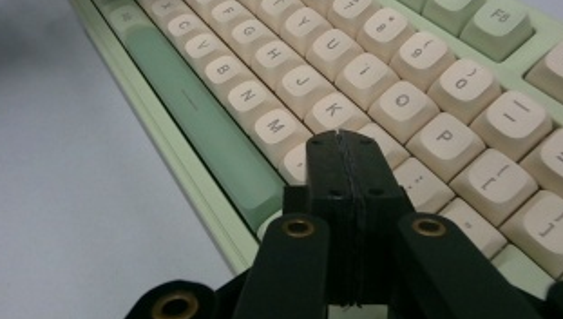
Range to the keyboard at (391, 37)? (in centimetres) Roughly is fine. 14 cm or so.
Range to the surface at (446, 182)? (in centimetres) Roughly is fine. 12 cm or so.
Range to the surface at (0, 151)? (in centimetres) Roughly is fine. 21 cm or so.
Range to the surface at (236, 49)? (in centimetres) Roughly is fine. 17 cm or so.
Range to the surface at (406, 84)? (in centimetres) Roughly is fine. 13 cm or so.
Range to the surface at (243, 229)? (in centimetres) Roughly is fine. 13 cm or so.
